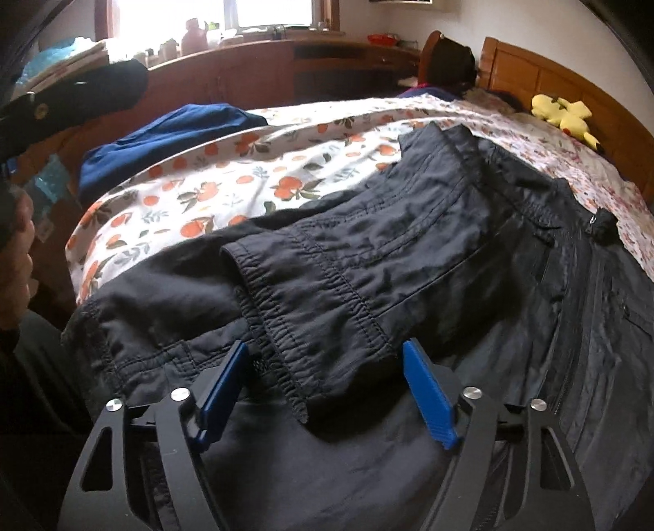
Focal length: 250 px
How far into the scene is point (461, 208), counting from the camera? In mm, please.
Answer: 162 millimeters.
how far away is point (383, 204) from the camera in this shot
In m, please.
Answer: 0.201 meters.
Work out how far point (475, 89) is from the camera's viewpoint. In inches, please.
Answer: 37.9 inches.
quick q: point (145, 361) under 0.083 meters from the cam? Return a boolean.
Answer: False
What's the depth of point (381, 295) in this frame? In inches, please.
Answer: 5.0 inches.
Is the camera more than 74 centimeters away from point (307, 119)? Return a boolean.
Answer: False
